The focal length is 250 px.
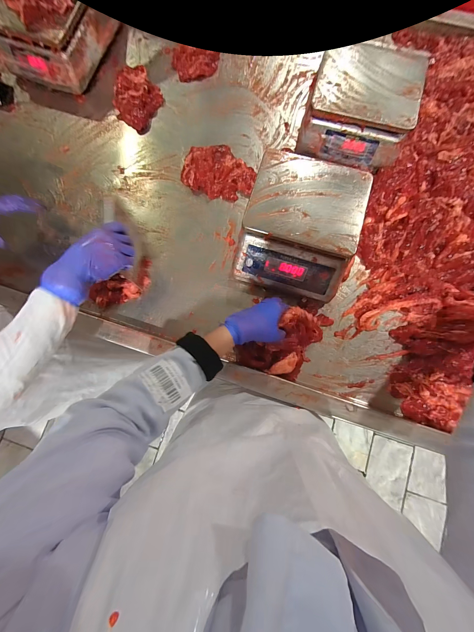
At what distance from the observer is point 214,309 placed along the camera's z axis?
1.888ft

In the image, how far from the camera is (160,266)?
1.934 feet

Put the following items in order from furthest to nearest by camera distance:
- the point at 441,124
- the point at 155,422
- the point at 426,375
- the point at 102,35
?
the point at 102,35
the point at 441,124
the point at 426,375
the point at 155,422

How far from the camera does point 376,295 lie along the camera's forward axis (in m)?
0.56

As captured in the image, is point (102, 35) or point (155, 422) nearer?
point (155, 422)

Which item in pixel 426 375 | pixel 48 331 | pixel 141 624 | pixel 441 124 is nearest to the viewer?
pixel 141 624

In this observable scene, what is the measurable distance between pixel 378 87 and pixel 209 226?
0.46 m

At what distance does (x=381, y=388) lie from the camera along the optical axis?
0.53 meters

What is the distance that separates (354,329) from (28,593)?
1.868 feet

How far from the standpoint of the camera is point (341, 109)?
0.54 meters

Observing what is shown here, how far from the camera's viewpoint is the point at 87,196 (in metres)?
0.63

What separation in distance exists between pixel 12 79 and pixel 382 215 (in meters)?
1.05

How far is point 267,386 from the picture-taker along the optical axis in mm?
498

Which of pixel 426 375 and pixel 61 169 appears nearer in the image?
pixel 426 375

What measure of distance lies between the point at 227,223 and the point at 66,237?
383 mm

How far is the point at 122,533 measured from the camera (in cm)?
15.6

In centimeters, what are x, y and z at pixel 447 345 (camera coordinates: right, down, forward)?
(42.2, 5.9, 51.1)

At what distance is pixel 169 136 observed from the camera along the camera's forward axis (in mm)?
669

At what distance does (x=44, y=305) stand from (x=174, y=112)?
0.62 meters

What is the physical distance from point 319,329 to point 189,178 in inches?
18.41

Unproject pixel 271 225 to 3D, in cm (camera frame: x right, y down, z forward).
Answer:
(6.6, -17.3, 48.9)

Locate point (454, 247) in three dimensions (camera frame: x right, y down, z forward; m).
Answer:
(0.453, -0.142, 0.530)

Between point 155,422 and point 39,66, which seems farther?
point 39,66
